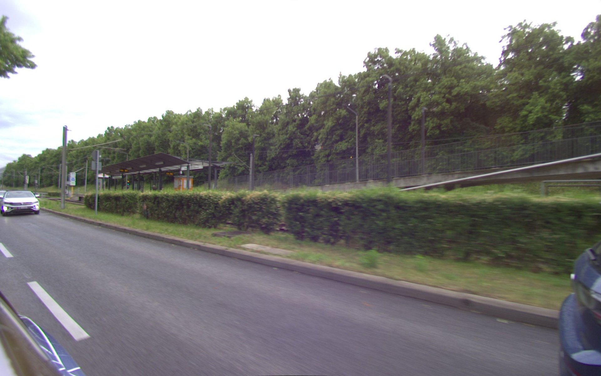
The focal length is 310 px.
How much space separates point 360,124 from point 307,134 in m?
11.4

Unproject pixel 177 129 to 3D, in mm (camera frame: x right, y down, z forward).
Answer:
(-26309, -12495, 69723)

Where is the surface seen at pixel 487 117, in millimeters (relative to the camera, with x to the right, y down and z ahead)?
(24035, -8499, 39110)

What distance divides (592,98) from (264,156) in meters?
40.3

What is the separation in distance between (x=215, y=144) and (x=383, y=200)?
62956mm

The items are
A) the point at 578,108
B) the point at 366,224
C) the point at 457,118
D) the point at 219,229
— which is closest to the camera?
the point at 366,224

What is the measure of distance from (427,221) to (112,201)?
18475 mm

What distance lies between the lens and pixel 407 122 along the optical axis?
43202 millimetres

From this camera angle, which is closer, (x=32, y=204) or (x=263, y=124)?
(x=32, y=204)

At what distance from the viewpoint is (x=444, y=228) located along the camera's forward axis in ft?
19.6

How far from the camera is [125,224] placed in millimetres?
12484

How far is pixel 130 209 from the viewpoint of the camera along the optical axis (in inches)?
679

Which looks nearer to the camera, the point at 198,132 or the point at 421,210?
the point at 421,210

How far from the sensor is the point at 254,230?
398 inches

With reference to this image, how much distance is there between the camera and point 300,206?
28.3 feet

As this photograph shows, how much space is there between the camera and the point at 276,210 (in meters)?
9.71

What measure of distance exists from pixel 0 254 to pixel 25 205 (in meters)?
16.7

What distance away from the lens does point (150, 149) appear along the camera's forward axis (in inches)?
3070

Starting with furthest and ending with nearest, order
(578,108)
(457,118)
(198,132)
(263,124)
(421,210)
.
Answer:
(198,132)
(263,124)
(457,118)
(578,108)
(421,210)

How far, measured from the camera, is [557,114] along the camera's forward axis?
1138 inches

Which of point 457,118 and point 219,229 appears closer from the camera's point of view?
point 219,229

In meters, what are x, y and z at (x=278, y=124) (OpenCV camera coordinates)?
(-2.89, -10.34, 53.23)

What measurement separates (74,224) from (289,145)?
3546 cm
